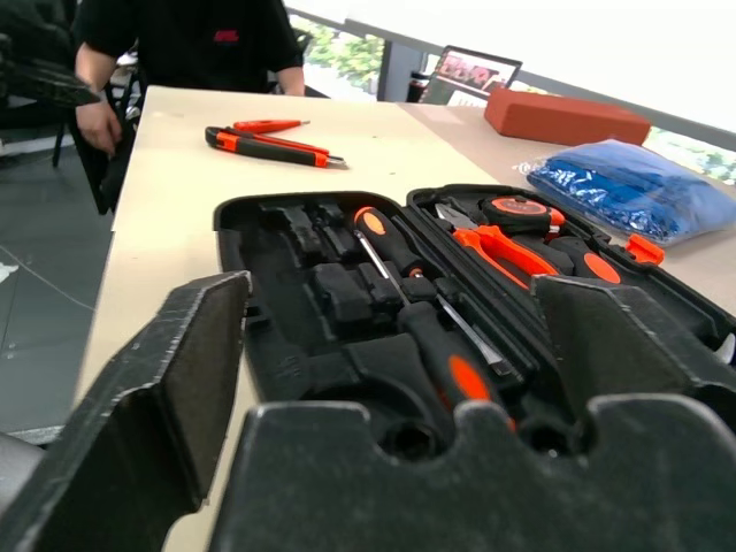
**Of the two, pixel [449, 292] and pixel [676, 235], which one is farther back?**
pixel [676, 235]

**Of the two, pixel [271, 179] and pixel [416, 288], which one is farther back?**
pixel [271, 179]

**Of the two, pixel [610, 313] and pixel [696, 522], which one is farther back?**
pixel [610, 313]

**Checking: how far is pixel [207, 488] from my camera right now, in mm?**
72

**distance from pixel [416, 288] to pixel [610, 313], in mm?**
198

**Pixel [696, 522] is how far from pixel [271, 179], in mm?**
430

